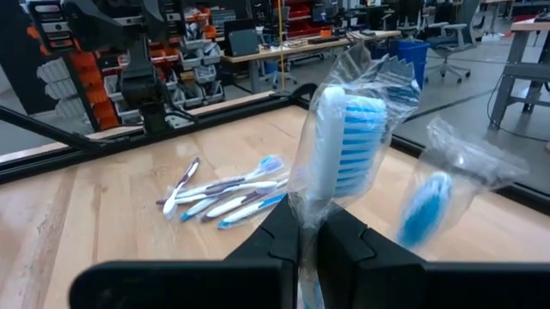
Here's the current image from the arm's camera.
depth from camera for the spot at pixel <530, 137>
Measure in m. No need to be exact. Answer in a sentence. The spot at pixel <530, 137> appears at a camera distance of 2.21 m.
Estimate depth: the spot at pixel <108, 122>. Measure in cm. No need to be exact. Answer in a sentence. Along the camera's viewing axis, the spot at pixel <108, 122> is 238 cm out.
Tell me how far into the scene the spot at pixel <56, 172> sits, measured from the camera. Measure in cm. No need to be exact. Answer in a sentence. Along the camera's viewing axis, the spot at pixel <56, 172> is 55 cm out.
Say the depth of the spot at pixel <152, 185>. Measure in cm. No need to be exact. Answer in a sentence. The range from the camera to the spot at pixel <152, 185> is 48 cm.
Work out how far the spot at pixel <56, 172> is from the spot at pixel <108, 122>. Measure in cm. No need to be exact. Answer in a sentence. The 3D distance between the spot at pixel <56, 172> and the spot at pixel <108, 122> comes to 211 cm.
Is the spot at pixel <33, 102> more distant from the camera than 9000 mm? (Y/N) N.
